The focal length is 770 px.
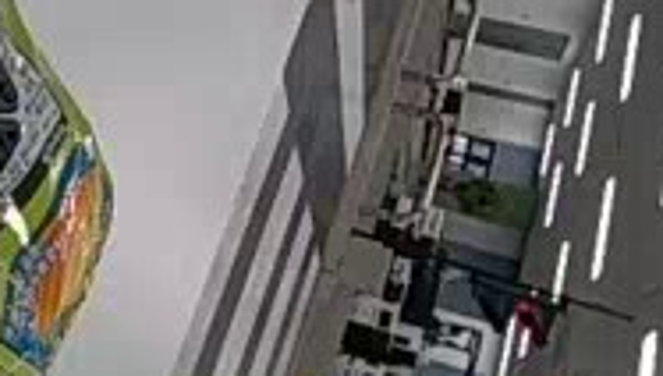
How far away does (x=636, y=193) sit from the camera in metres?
8.03

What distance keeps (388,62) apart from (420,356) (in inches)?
170.26

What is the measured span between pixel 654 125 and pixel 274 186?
17.147 feet

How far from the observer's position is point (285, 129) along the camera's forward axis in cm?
412.7

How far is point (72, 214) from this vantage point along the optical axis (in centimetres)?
25.1

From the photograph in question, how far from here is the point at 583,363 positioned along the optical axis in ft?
28.62

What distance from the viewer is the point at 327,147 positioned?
18.095 ft

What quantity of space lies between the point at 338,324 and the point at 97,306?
7396 millimetres

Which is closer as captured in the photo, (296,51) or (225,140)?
(225,140)

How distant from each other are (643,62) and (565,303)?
398.1 centimetres

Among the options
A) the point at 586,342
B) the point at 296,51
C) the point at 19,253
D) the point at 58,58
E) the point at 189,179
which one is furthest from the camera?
the point at 586,342

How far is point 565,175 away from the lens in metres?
12.87

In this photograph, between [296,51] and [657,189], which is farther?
[657,189]

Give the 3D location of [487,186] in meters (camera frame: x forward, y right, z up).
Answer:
(14.840, 2.870, 0.072)

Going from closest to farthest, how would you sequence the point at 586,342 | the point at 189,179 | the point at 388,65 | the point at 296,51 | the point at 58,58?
the point at 58,58
the point at 189,179
the point at 296,51
the point at 388,65
the point at 586,342

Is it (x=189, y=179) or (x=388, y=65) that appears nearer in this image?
(x=189, y=179)

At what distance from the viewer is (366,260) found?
7032mm

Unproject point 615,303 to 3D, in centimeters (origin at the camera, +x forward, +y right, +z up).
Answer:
(792.1, 272.5, -109.4)

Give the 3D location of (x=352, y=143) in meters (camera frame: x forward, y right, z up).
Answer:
(6.642, 0.165, 0.391)

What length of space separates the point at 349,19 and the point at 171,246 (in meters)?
4.68

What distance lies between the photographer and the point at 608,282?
27.644 ft

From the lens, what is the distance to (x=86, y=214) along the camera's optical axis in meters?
0.26

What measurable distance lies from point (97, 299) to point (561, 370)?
32.625 ft
